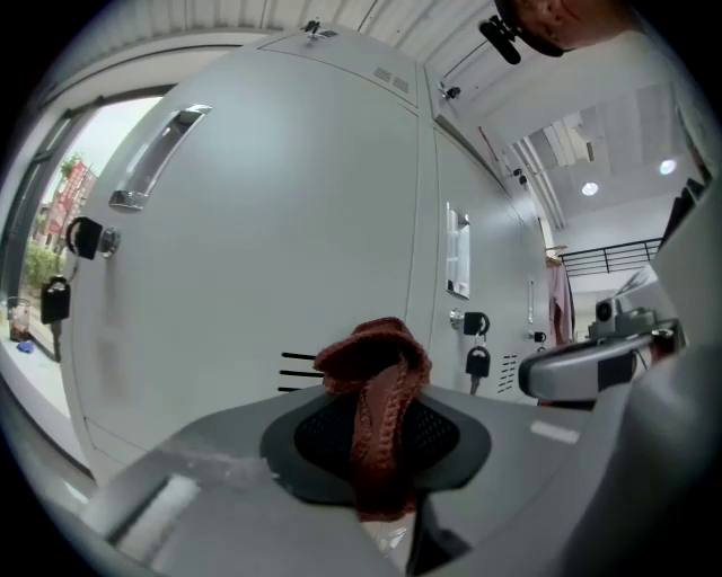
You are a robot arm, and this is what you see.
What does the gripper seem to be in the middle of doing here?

It seems to be holding a reddish-brown knitted item in front of a row of lockers, perhaps to put it away.

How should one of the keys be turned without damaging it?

Hold its black head and twist gently.

How far away from the viewer does the surface at (461,149) sit? Use inches. Use a full sentence.

The z-distance from the camera to the surface at (461,149) is 9 inches.

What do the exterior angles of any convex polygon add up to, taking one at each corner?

They always add up to 360 degrees.

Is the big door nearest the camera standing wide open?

No, it's shut.

Could you estimate how far the surface at (261,408) is from the camera? Use inches. Use a full sentence.

The range from the camera to the surface at (261,408) is 2 inches.

quick check: the surface at (447,276) or the pale grey locker door at (260,225) closer to cam? Use a full sentence.

Measured from the camera, the closer of the surface at (447,276) and the pale grey locker door at (260,225) is the pale grey locker door at (260,225).

